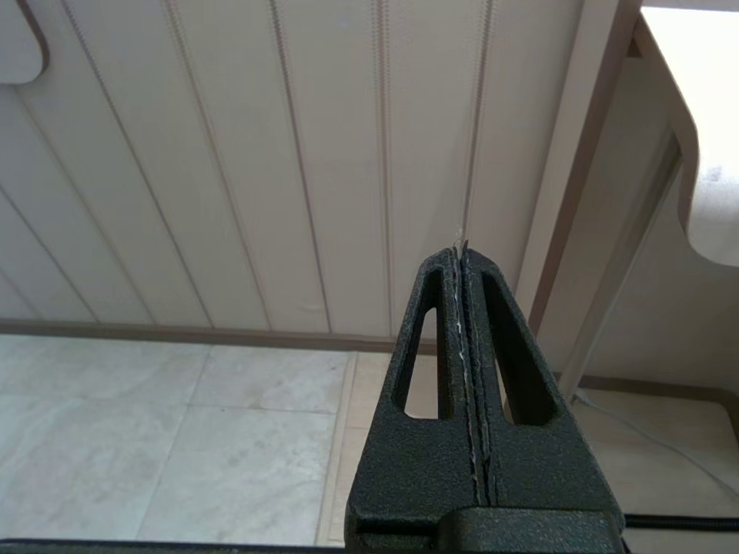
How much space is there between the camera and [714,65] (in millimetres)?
307

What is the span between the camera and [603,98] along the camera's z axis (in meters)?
0.438

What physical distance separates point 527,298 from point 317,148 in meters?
0.377

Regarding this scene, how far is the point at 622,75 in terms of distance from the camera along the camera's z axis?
474mm

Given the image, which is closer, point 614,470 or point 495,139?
point 495,139

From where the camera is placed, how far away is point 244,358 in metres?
1.067

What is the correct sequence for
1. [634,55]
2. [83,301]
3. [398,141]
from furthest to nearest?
[83,301] → [398,141] → [634,55]

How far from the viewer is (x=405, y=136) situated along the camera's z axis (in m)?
0.666

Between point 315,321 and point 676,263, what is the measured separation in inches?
25.49

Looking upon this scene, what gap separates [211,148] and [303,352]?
478mm

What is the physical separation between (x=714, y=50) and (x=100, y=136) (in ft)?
2.491

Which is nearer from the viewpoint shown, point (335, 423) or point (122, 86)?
point (122, 86)

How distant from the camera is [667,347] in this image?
874 millimetres

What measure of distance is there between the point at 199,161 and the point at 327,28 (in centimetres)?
28.8

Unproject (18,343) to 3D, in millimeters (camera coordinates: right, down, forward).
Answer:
(-770, 148, 1163)

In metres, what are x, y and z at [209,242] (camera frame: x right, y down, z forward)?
(-0.270, -0.058, 0.882)

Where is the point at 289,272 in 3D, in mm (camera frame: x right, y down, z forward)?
(-139, -7, 907)

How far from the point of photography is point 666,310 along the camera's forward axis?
80.3 centimetres

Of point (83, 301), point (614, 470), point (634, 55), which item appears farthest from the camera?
point (83, 301)

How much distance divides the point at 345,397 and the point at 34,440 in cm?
59.0

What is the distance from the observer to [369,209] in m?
0.769

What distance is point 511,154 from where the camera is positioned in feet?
2.150

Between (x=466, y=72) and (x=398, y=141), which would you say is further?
(x=398, y=141)
